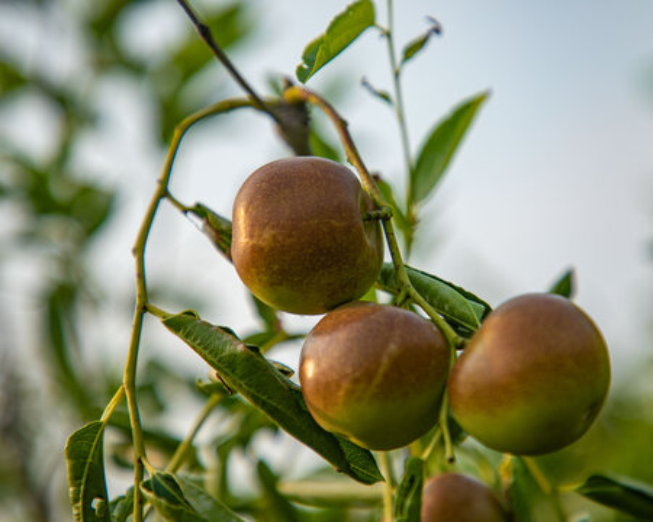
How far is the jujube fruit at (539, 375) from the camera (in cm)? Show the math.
Edge pixels: (449, 377), (611, 376)
Physical size ≈ 3.0 cm
Apparent size = √((611 - 449)² + (377 - 376)²) = 162 px
Focal length ≈ 3300 px
Depth = focal length · physical size / apparent size = 3300 · 3.0 / 162 = 61.1 cm
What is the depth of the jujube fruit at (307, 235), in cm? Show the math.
Edge pixels: (307, 156), (307, 315)
Physical size ≈ 3.1 cm
Apparent size = 315 - 156 = 159 px
Depth = focal length · physical size / apparent size = 3300 · 3.1 / 159 = 64.3 cm
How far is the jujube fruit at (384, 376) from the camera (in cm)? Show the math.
Edge pixels: (298, 372), (449, 372)
Physical size ≈ 2.9 cm
Apparent size = 449 - 298 = 151 px
Depth = focal length · physical size / apparent size = 3300 · 2.9 / 151 = 63.4 cm
